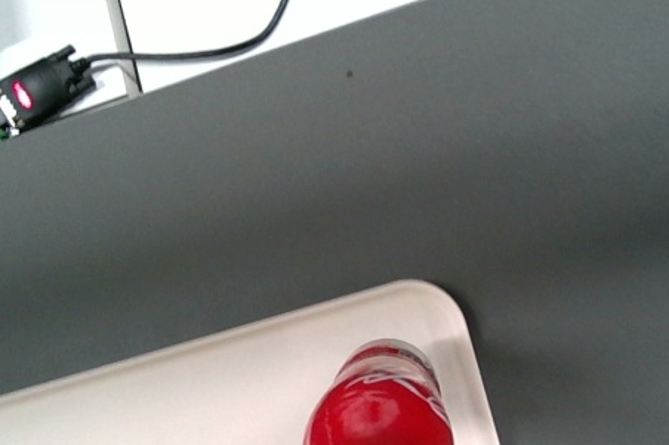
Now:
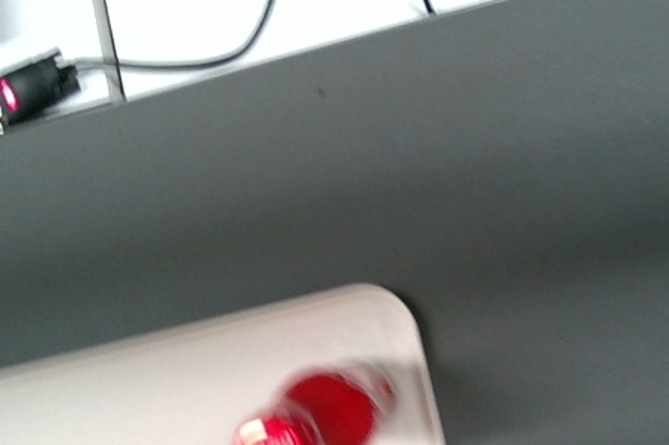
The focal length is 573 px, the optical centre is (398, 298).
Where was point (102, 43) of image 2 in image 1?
[117, 38]
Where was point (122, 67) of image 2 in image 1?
[138, 61]
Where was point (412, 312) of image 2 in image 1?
[459, 306]
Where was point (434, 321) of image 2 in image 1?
[483, 314]
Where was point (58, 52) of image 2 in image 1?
[72, 50]
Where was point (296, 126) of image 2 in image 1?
[325, 112]
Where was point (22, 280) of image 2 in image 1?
[46, 290]
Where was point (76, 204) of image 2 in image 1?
[97, 208]
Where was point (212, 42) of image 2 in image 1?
[231, 28]
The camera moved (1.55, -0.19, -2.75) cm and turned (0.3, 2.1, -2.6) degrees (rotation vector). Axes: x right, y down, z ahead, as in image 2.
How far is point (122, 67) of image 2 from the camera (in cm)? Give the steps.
Same point in image 1: (138, 61)
Lens distortion: small
With the camera's turn undone = (138, 61) rotated by (-0.3, -2.1, 2.6) degrees = (124, 48)
Disparity in y = 48 − 67 = -19 px
Pixels from centre = 48 − 298 = -250 px
Depth = (focal length × move down − pixels from centre × move ahead) / disparity = (573 × (-0.19) − (-250) × (-2.75)) / (-19) = (-108.87 − 687.5) / (-19) = -796.37 / (-19) = 41.9 cm
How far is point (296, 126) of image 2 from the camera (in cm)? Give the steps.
Same point in image 1: (325, 112)
Lens distortion: small
With the camera's turn undone = (325, 112) rotated by (-0.3, -2.1, 2.6) degrees = (312, 111)
Disparity in x = 312 − 296 = 16 px
Pixels from centre = 312 − 398 = -86 px
Depth = (focal length × move right − pixels from centre × move ahead) / disparity = (573 × 1.55 − (-86) × (-2.75)) / 16 = (888.15 − 236.5) / 16 = 651.65 / 16 = 40.7 cm
